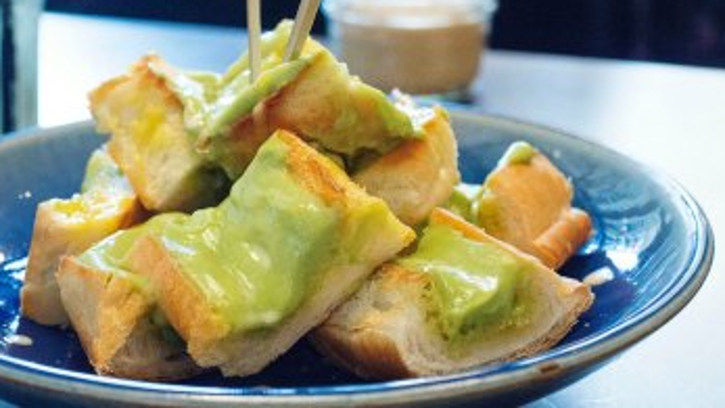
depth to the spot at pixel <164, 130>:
57.2 centimetres
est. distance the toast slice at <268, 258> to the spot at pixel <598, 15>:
109.3 centimetres
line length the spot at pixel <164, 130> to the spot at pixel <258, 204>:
5.8 centimetres
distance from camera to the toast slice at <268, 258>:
52.0 centimetres
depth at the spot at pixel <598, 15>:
158.0 centimetres
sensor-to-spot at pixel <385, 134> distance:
56.6 centimetres
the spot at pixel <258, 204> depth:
52.6 centimetres
